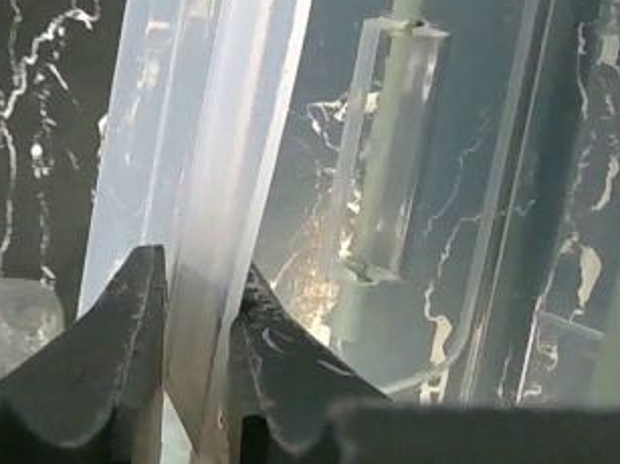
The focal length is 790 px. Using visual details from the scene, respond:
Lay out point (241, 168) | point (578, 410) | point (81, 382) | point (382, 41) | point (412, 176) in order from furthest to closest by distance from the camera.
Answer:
point (412, 176), point (382, 41), point (241, 168), point (81, 382), point (578, 410)

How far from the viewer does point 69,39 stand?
0.42 m

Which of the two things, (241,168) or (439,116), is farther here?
(439,116)

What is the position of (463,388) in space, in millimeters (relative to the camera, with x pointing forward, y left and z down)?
(270, -49, 50)

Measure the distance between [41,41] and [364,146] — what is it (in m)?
0.27

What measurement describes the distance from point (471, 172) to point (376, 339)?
59 millimetres

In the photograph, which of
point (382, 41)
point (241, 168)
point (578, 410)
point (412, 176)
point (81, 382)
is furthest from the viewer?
point (412, 176)

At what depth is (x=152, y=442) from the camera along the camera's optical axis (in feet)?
0.34

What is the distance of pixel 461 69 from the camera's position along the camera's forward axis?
0.772 ft

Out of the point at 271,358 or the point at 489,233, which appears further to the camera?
the point at 489,233

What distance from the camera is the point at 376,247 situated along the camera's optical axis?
0.24 meters

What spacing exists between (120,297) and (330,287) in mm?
132

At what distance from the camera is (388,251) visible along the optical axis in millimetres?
242

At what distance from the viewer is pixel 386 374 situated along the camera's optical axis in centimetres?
25.2

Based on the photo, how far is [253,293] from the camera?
11.5 cm

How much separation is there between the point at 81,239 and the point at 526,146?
0.866ft

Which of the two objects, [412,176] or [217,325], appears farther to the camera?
[412,176]

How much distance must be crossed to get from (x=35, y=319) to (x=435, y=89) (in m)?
0.27

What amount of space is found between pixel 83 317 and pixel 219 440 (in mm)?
28

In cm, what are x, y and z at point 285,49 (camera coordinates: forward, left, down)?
(11.2, 0.4, -2.6)

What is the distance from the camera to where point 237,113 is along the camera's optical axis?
0.12 meters

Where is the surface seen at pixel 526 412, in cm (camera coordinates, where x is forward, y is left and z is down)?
(3.6, -0.9, 0.8)

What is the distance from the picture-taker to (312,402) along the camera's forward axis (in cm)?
7.8
